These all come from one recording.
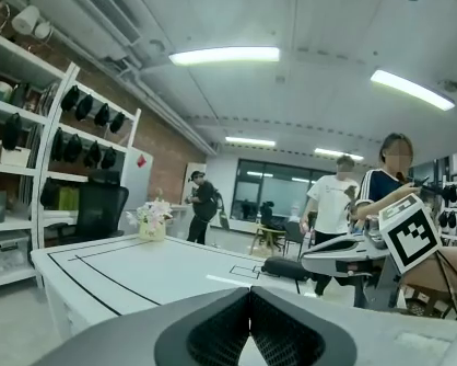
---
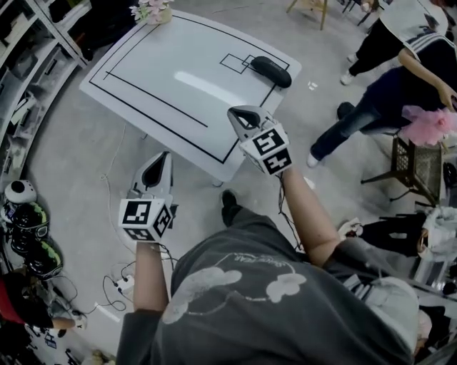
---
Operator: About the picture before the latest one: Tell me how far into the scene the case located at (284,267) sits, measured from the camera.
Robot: about 48 cm
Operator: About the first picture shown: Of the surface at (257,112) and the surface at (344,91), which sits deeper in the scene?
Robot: the surface at (257,112)
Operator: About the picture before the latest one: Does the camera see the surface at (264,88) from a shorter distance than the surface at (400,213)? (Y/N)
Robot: N
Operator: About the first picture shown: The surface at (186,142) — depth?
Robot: about 463 cm
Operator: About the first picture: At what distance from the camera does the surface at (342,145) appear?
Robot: about 331 cm
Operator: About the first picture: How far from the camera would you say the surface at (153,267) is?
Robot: about 45 cm
